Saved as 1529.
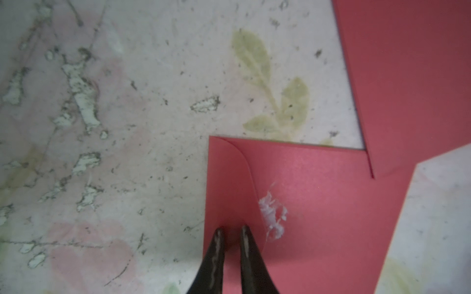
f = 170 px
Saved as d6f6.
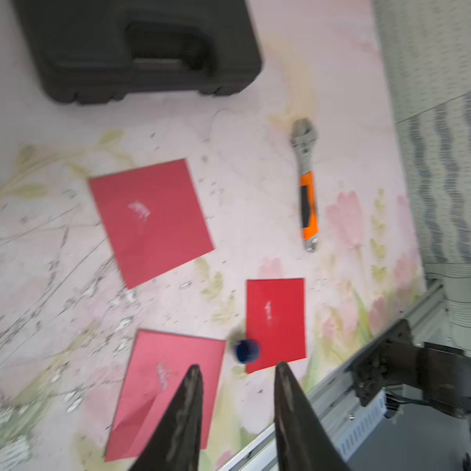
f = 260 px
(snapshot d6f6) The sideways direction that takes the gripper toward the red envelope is left.
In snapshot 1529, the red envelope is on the right.
